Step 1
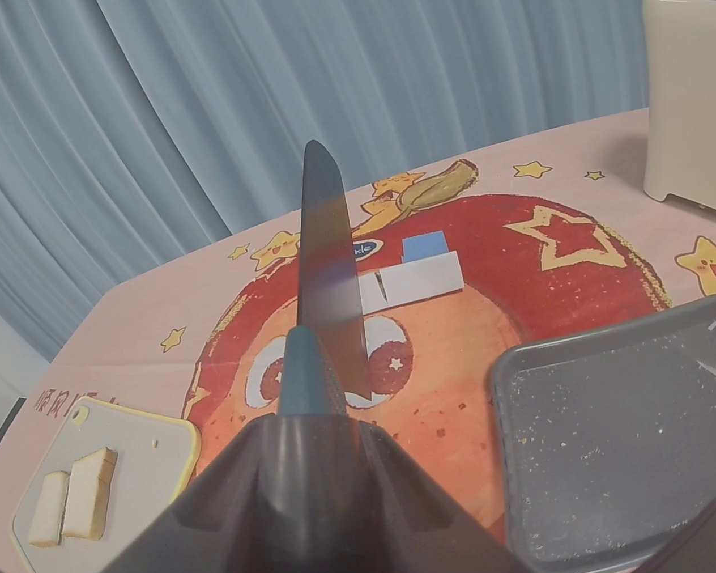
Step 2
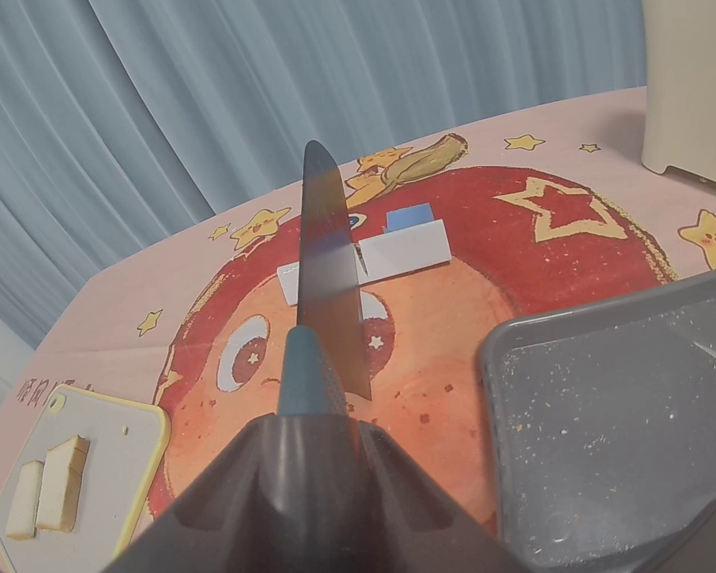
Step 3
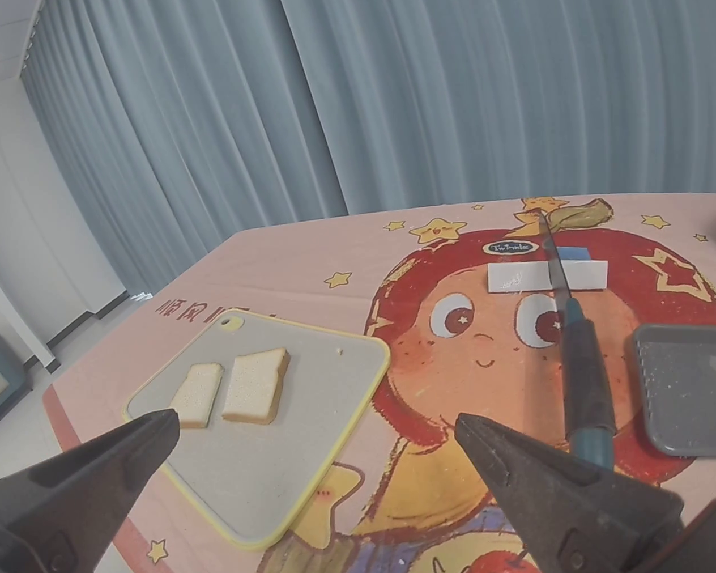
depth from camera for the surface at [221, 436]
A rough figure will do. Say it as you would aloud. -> twenty-one centimetres
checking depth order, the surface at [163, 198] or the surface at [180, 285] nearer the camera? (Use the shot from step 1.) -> the surface at [180, 285]
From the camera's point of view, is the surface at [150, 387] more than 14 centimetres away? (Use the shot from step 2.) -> yes
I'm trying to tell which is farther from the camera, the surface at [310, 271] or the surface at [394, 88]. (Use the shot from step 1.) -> the surface at [394, 88]
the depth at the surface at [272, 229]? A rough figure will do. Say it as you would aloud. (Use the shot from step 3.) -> sixty-six centimetres
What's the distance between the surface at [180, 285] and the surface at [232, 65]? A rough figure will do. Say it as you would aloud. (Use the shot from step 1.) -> seventy centimetres
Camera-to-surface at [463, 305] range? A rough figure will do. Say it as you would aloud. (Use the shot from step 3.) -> twenty-eight centimetres
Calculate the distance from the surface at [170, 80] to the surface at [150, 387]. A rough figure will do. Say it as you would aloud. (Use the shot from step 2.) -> ninety centimetres
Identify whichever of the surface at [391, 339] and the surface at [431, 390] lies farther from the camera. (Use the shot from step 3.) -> the surface at [391, 339]
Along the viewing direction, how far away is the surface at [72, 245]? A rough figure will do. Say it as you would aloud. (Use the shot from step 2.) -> one hundred six centimetres
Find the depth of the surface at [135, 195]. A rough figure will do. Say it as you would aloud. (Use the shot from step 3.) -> one hundred sixty-five centimetres
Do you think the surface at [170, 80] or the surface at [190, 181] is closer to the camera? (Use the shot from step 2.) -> the surface at [170, 80]
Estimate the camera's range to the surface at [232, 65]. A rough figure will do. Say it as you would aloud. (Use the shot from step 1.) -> sixty-seven centimetres
